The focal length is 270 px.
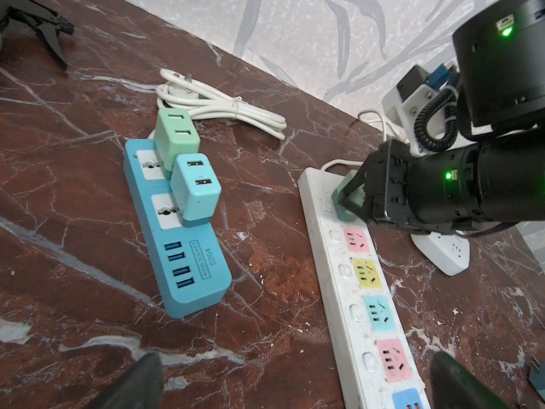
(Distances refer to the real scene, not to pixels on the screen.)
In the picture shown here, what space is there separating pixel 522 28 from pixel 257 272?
0.256m

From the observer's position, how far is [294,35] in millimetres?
527

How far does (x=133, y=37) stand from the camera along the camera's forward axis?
1.384 feet

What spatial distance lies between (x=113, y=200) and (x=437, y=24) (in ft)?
2.001

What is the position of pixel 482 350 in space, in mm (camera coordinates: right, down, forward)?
(297, 192, 347)

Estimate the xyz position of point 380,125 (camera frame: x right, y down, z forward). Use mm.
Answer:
(265, -177, 642)

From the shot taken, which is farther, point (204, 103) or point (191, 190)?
point (204, 103)

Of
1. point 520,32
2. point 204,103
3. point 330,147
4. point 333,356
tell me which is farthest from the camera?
point 330,147

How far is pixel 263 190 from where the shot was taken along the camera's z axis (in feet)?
1.148

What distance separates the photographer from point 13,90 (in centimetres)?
29.0

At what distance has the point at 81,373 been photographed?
0.187 m

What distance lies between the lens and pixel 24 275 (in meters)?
0.207

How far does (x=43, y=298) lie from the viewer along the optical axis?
20.3 cm

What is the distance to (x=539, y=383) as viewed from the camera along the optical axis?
0.338 meters

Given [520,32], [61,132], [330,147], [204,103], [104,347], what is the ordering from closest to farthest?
[520,32] → [104,347] → [61,132] → [204,103] → [330,147]

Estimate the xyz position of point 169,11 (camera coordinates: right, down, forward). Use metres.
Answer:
(-0.179, -0.317, 0.508)

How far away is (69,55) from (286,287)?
358mm

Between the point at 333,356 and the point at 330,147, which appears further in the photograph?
the point at 330,147

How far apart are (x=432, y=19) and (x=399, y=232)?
0.388 metres

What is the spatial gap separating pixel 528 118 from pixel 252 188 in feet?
0.870

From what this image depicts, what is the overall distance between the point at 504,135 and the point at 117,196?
1.042ft

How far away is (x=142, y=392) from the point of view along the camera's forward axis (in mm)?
85
